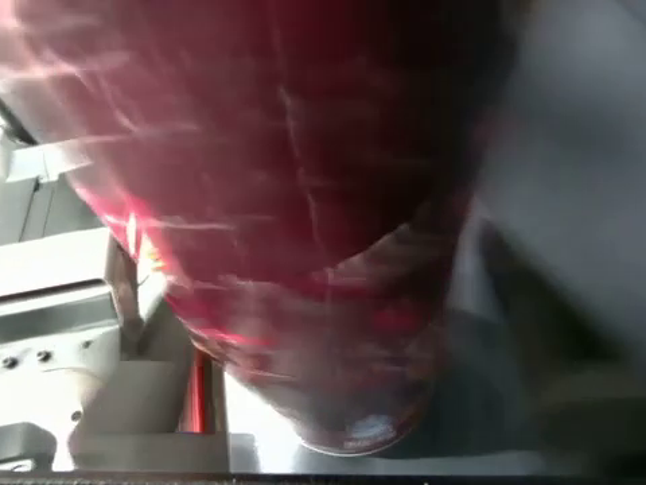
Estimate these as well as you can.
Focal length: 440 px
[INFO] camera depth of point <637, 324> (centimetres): 19
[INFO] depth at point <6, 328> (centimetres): 35
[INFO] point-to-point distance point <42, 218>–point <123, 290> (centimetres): 10
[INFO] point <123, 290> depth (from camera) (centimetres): 36
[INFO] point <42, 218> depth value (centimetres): 37
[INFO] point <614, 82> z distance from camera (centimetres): 27
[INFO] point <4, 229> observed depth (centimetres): 37
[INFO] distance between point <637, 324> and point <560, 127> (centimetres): 12
